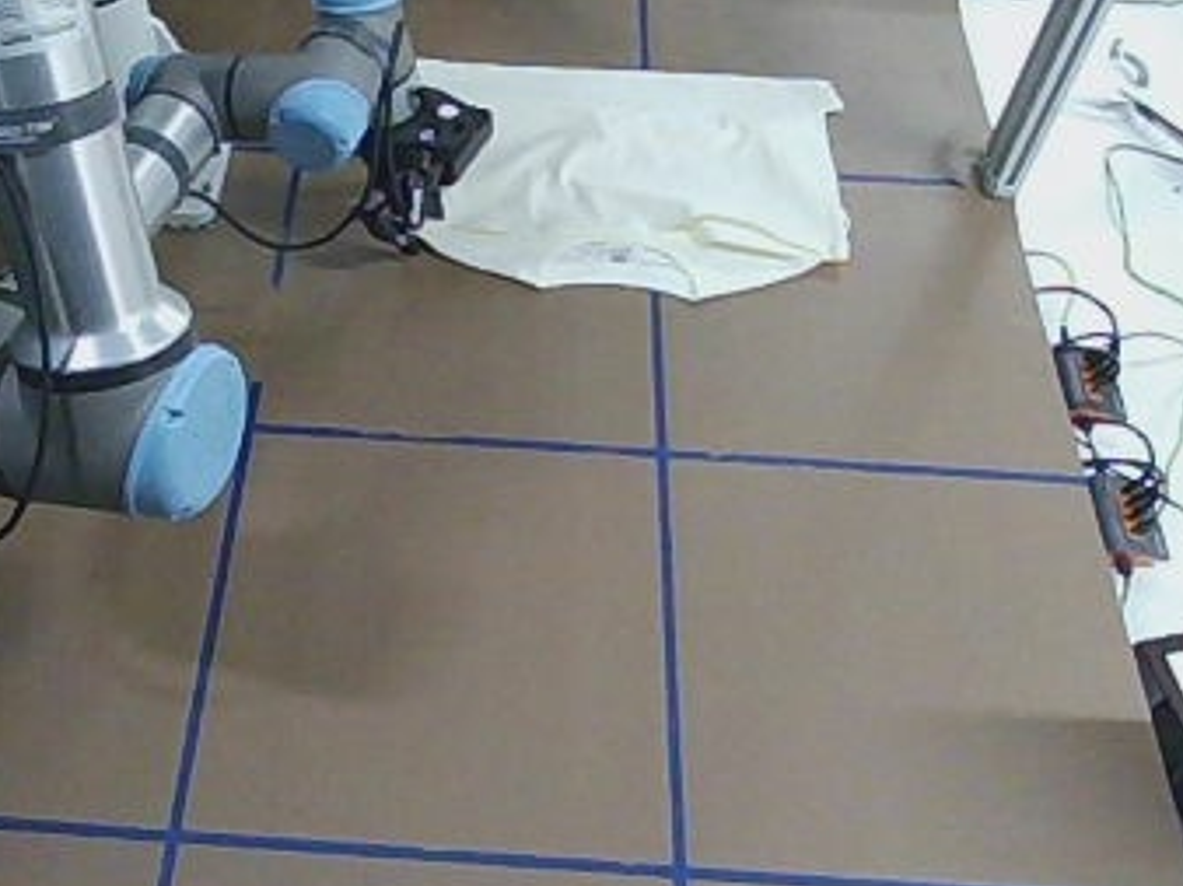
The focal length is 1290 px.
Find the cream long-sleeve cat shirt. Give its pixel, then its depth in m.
(680, 183), 1.449 m
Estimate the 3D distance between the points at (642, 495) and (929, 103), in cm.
68.1
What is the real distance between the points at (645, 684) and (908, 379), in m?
0.447
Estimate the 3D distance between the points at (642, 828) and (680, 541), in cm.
27.6
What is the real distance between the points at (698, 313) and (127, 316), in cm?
72.8
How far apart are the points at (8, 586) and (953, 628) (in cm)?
83.4
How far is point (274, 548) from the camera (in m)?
1.175
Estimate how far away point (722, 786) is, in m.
1.043
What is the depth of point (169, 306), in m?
0.814
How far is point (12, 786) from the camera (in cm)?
104.4
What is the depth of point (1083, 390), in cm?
137.1
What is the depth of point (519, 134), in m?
1.467
